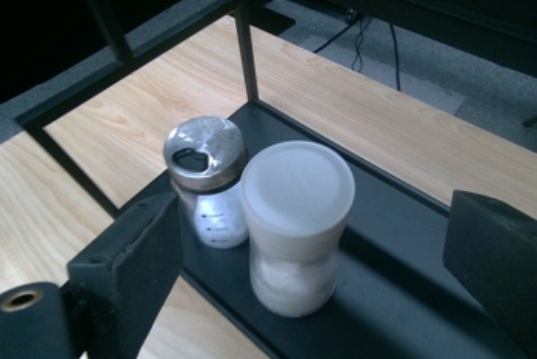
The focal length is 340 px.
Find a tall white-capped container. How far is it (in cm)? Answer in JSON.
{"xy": [294, 224], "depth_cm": 14.9}
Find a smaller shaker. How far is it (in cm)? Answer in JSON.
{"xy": [210, 181], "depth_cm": 20.8}
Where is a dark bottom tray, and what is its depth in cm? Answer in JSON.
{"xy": [403, 254], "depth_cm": 28.0}
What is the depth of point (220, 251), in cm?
28.6
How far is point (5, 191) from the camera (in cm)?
34.5
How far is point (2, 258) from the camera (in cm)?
30.4
